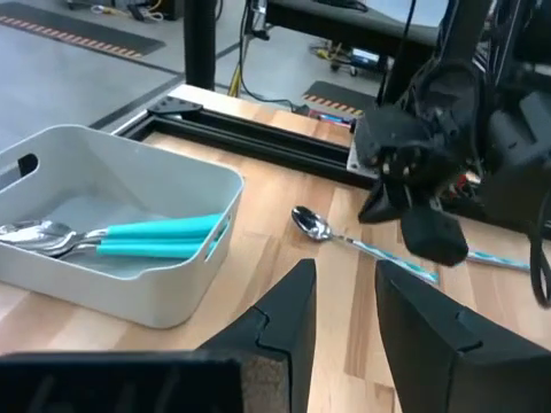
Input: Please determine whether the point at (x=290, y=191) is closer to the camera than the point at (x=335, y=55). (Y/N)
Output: Y.
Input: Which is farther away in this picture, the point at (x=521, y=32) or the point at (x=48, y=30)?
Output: The more distant is the point at (x=48, y=30).
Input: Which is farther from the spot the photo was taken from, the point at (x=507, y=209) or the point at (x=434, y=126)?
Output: The point at (x=434, y=126) is farther.
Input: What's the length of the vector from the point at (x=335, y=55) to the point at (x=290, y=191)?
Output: The distance is about 366.7 cm.
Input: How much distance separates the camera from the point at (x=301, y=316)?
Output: Roughly 7.0 cm.
